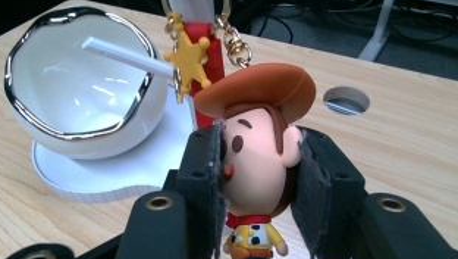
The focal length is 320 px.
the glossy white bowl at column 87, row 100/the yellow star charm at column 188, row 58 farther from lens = glossy white bowl
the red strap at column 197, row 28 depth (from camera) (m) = 0.139
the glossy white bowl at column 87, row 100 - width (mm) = 120
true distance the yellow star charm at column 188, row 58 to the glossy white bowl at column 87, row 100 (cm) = 22.3
